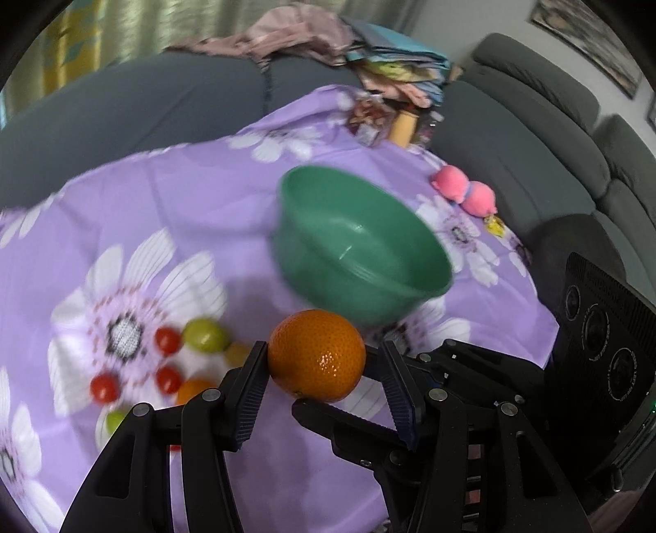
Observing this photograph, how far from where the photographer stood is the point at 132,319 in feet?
0.64

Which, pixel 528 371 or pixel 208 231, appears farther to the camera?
pixel 208 231

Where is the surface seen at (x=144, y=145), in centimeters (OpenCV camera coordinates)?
(-37.8, -28.3, 36.7)

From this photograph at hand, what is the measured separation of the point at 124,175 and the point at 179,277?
0.29 meters

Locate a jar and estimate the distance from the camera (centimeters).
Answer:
(404, 124), 61.9 centimeters

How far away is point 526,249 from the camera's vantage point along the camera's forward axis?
560 millimetres

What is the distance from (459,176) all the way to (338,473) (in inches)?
24.55

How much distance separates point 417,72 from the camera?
52.0 centimetres

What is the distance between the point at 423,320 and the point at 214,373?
0.24 metres

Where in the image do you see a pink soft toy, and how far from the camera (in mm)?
(465, 192), 525 mm

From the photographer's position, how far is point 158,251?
0.24 meters

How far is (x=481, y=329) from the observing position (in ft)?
1.03

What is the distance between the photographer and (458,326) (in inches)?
11.79

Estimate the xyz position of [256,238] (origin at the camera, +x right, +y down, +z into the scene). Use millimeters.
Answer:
(-80, -48, 276)

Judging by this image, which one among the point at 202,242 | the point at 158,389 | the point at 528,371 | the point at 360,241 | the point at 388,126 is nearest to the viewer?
the point at 528,371

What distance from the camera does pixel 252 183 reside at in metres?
0.36

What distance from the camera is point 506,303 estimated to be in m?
0.40

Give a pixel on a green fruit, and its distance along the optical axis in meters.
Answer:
(205, 334), 0.202 meters

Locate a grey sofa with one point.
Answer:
(553, 135)

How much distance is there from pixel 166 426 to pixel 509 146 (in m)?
0.91

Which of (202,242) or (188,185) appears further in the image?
(188,185)

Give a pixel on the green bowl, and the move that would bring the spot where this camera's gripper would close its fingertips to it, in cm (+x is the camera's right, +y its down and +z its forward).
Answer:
(361, 246), offset (4.8, -8.3, 21.8)
